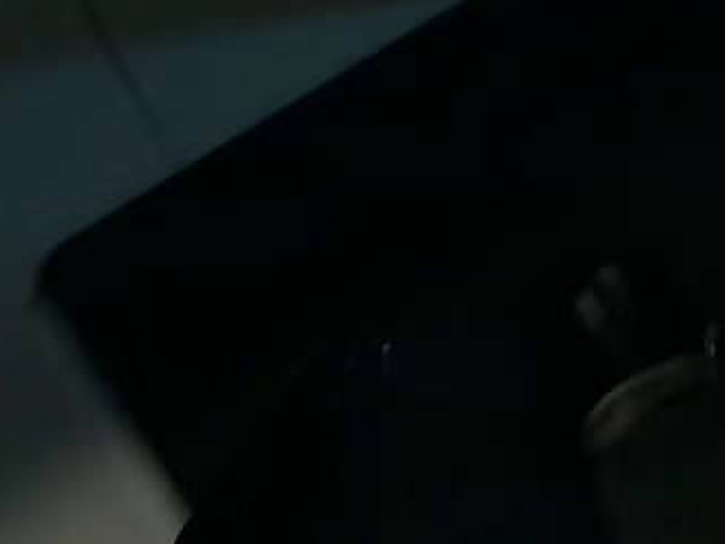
Is it more than 40 centimetres from the camera to pixel (433, 1)? yes
how far away is pixel (110, 426) from the camera in this shot
I need it in centimeters. 72.9
How far back from the lens is pixel (248, 134) in centimeters? 67.7
Range to pixel (257, 125) in centimeters? 67.5
